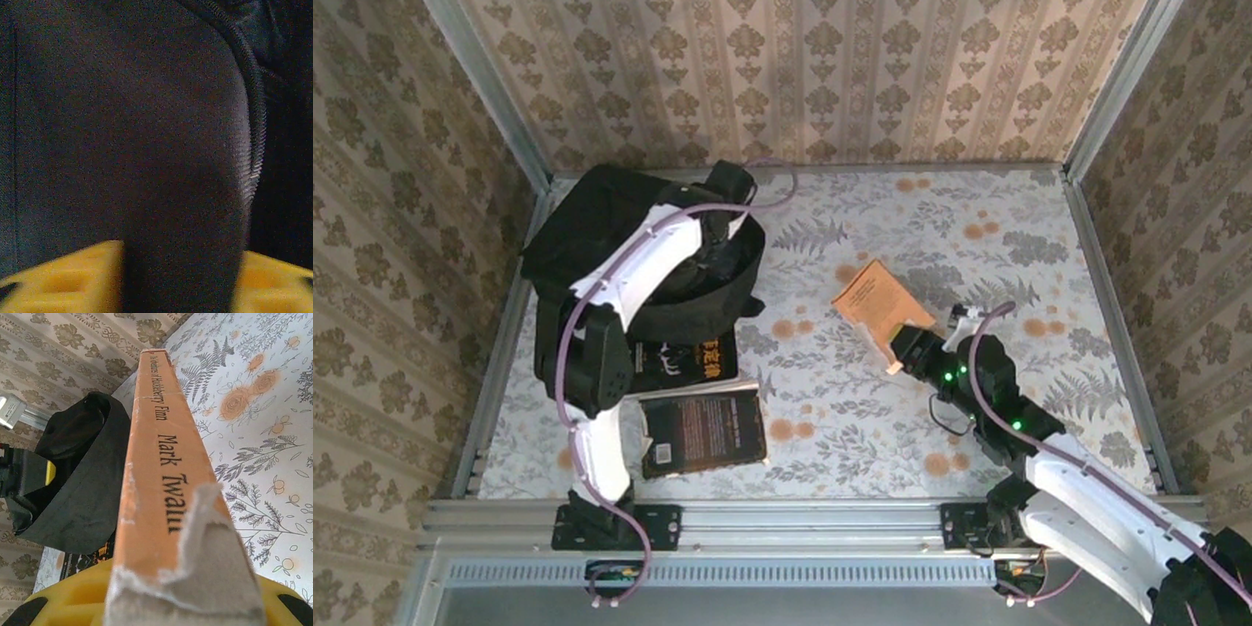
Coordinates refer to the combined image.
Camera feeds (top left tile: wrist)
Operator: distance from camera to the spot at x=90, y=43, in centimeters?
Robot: roughly 11 cm
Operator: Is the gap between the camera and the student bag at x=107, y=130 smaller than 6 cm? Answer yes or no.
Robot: no
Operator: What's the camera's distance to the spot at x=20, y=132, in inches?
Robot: roughly 5 in
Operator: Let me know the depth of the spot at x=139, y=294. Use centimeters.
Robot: roughly 8 cm
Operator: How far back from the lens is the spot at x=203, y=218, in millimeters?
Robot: roughly 76 mm
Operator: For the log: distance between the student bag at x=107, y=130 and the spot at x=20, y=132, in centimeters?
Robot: roughly 6 cm
